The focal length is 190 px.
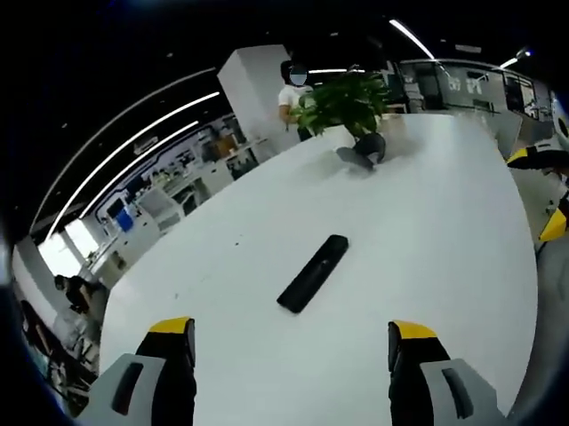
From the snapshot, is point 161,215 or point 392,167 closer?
point 392,167

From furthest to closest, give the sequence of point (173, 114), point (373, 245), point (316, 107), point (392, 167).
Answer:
point (173, 114) → point (316, 107) → point (392, 167) → point (373, 245)

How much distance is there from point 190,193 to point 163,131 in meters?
3.513

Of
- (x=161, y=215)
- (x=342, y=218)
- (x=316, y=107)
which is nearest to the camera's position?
(x=342, y=218)

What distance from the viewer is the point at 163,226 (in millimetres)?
1677

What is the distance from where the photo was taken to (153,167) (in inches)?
146.71

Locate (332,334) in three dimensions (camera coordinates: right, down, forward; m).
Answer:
(0.046, 0.130, 0.201)

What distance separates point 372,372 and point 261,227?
1.273ft

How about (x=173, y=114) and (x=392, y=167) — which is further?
(x=173, y=114)

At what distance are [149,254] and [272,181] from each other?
0.650m

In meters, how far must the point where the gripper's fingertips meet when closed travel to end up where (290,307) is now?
0.135

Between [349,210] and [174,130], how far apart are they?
528.0 centimetres

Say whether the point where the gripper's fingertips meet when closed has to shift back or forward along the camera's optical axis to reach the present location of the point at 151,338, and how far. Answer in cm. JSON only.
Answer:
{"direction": "back", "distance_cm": 6.1}

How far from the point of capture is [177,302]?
1.139 feet

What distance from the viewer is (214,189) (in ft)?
7.532

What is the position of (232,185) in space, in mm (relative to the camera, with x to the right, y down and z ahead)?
(-312, -212, 895)

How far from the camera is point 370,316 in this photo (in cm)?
19.9

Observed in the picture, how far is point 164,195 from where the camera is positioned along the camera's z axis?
1.476 m

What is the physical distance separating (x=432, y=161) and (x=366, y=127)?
0.228 metres

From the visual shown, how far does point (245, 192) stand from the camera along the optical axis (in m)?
0.731

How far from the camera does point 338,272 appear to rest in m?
0.272

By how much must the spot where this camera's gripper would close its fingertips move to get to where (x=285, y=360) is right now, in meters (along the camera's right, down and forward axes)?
(-0.008, 0.113, 0.066)

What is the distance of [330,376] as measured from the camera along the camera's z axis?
0.516ft

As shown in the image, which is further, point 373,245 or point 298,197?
point 298,197

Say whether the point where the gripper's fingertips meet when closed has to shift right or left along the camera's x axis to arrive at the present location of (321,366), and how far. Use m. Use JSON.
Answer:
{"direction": "right", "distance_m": 0.033}

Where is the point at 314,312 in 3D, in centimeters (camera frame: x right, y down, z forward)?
(2.6, 11.4, 23.4)

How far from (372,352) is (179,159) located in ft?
17.525
